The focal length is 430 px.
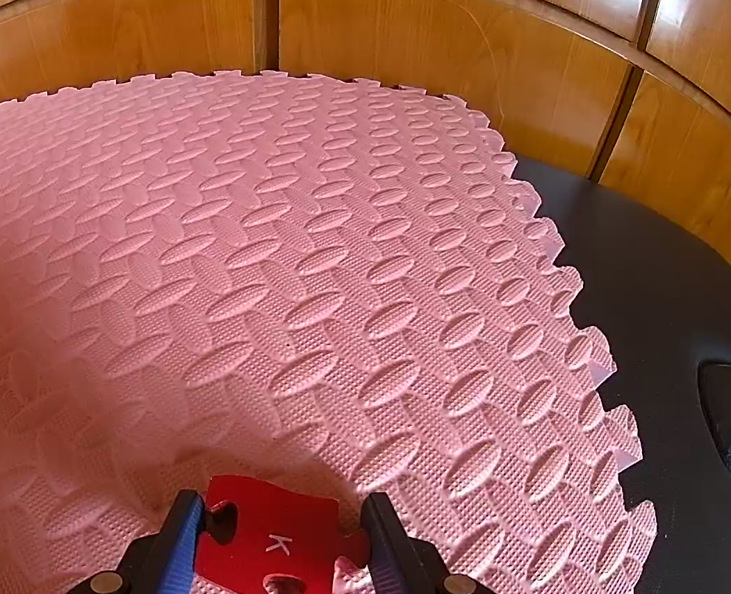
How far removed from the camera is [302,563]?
0.094 metres

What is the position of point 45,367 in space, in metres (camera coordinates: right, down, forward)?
(-0.123, 0.022, 0.131)

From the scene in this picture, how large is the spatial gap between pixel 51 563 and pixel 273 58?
1.464 ft

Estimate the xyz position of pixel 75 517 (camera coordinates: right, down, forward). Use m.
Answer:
(-0.089, 0.065, 0.096)

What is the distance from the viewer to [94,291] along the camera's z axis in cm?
16.1

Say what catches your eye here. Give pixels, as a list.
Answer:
- black table [707,294]

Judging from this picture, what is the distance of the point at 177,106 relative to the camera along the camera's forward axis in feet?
1.006

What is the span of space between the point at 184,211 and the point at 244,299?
0.074 metres

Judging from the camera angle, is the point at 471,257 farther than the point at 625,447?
Yes

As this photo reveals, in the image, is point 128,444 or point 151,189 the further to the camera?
point 151,189

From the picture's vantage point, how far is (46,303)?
0.496ft

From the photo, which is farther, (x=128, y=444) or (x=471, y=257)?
(x=471, y=257)

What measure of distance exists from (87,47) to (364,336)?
0.442 meters

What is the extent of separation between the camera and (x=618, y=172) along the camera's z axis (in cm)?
45.3

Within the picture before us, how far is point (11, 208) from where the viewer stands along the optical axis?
196mm

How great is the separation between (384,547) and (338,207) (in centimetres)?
17.6

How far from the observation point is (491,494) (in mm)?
131

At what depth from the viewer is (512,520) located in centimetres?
12.5
